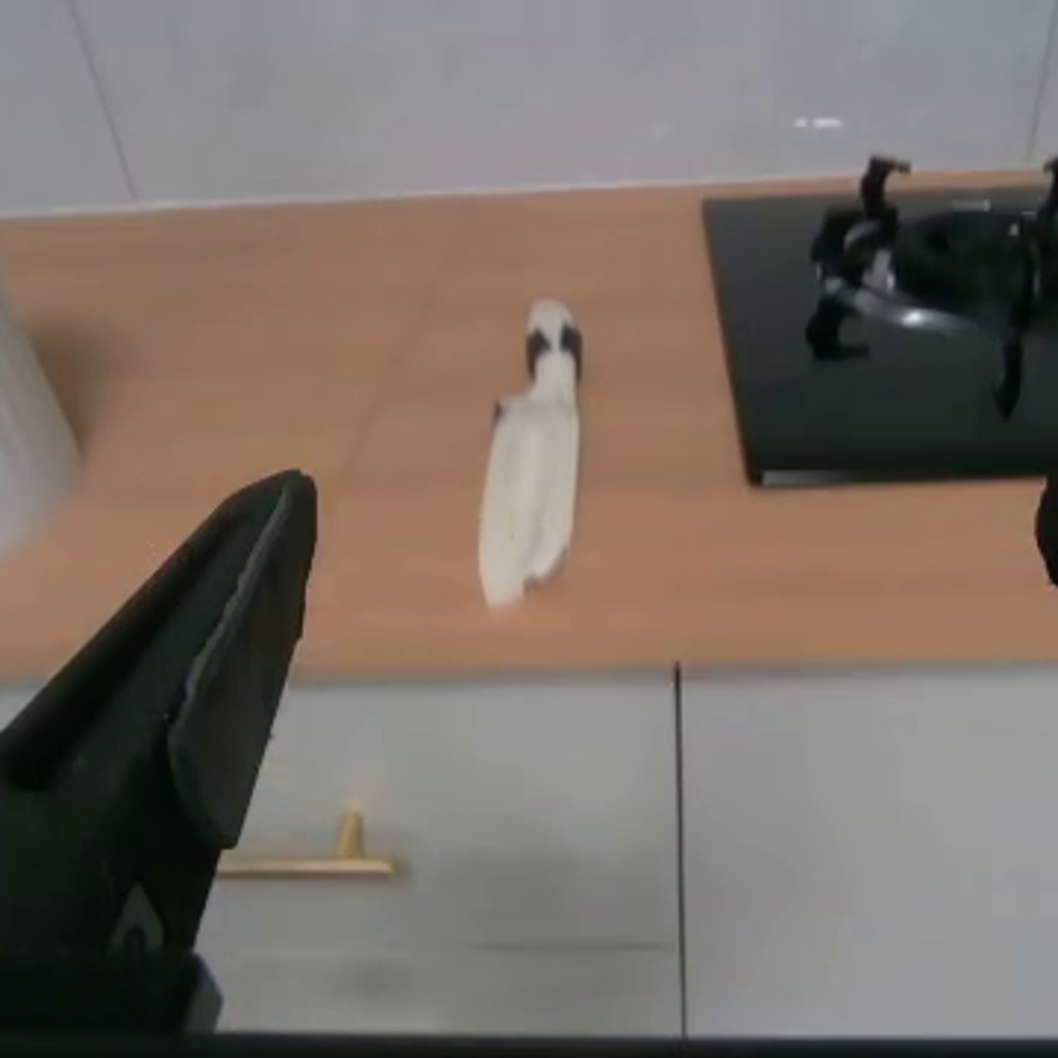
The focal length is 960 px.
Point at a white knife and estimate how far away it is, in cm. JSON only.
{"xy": [530, 501], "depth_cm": 39.8}
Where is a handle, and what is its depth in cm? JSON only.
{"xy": [354, 865], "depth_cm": 45.1}
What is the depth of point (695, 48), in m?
0.789
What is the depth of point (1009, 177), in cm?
83.3
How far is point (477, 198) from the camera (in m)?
0.753
